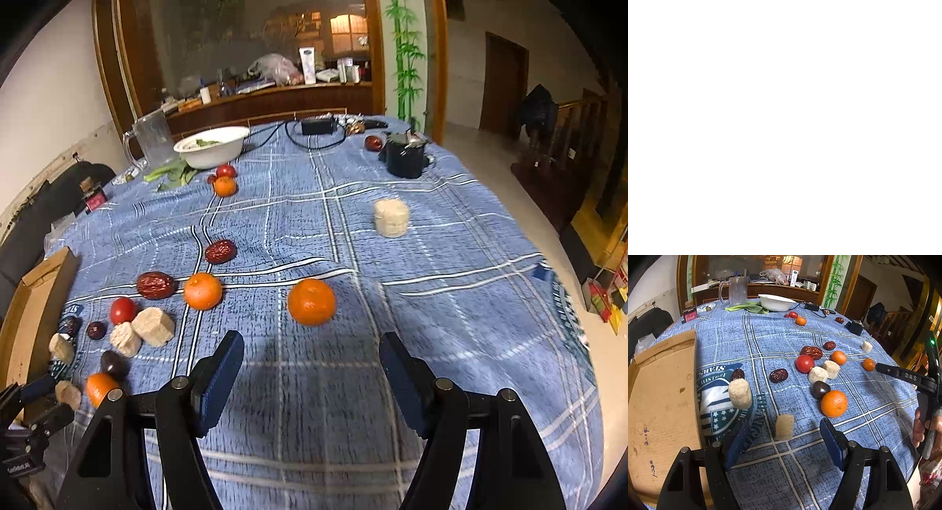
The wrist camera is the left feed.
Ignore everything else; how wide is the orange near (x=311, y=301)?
1.3 inches
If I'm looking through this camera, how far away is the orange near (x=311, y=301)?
6.3 inches
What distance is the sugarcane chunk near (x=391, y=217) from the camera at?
8.2 inches
